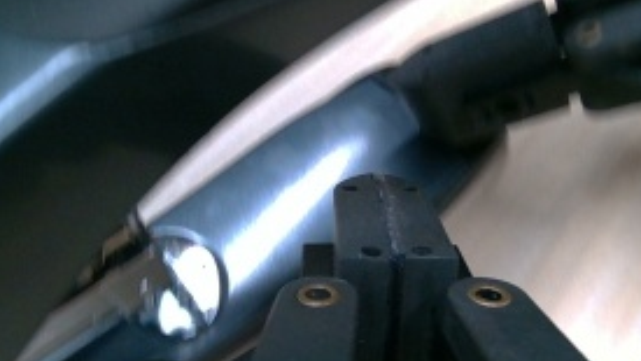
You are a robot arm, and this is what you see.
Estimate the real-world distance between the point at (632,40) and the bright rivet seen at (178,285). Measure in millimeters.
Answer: Between the point at (632,40) and the bright rivet seen at (178,285), the distance is 110 mm.
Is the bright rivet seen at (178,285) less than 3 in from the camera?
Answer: no
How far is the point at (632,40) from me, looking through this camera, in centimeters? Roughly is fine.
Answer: From the lens, the point at (632,40) is about 10 cm away.
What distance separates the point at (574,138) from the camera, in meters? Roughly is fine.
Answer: From where the picture was taken, the point at (574,138) is about 0.16 m away.
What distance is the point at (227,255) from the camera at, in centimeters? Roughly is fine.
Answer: Seen from the camera, the point at (227,255) lies at a depth of 13 cm.
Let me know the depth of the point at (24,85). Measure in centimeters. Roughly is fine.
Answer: The point at (24,85) has a depth from the camera of 6 cm.
